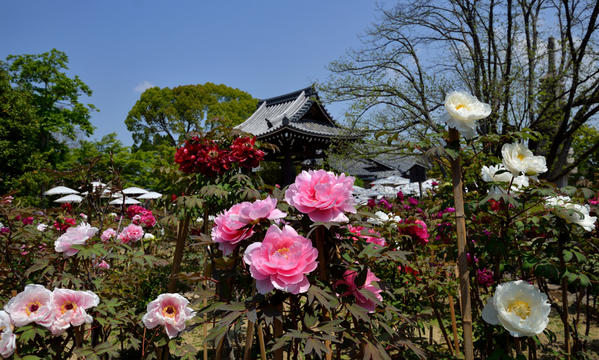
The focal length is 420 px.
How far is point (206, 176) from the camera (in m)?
1.852
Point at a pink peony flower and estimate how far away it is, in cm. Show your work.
Location: (281, 261)
Endpoints: (246, 263), (317, 256)
Apparent size = √((317 − 246)² + (263 − 256)²) = 71 px
Real size ≈ 15.5 cm
Depth = focal length × real size / apparent size = 420 × 15.5 / 71 = 91.7 cm
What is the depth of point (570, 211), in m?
1.338
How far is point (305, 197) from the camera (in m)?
0.993
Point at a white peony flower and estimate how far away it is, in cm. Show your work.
Location: (518, 309)
Endpoints: (487, 302), (548, 315)
Apparent size = √((548 − 487)² + (315 − 302)²) = 62 px
Real size ≈ 18.6 cm
Depth = focal length × real size / apparent size = 420 × 18.6 / 62 = 126.0 cm
